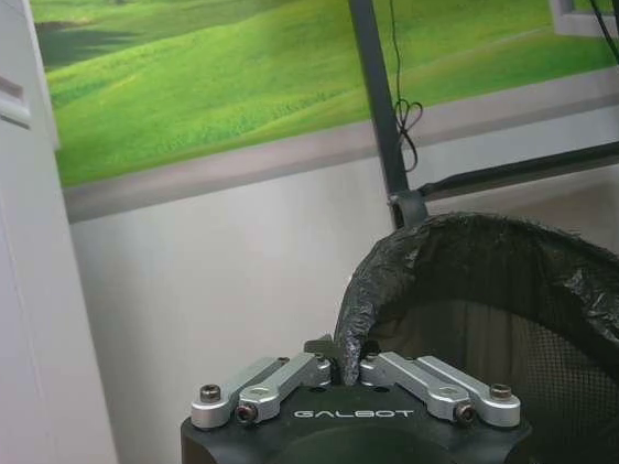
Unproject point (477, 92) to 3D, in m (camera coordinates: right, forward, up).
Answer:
(0.371, 0.962, 0.309)

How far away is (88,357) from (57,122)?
0.590 metres

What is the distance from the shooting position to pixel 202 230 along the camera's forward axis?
39.56 inches

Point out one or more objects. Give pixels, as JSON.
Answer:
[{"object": "bin", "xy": [514, 342]}, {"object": "black liner", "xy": [348, 342]}]

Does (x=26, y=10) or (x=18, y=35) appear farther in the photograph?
(x=26, y=10)

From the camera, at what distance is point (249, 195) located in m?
0.997

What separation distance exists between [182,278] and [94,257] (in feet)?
0.713

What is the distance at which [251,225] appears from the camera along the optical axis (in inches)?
39.23

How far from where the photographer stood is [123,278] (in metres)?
1.018

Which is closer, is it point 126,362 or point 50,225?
point 50,225

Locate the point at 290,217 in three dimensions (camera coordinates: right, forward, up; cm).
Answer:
(-4.4, 99.0, 3.1)

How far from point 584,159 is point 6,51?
924 mm

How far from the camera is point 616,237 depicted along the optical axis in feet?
3.068

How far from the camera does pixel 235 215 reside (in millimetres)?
999

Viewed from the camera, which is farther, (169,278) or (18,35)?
(169,278)

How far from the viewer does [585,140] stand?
0.946 meters

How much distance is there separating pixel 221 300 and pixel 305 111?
0.470 m

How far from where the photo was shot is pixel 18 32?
746 mm
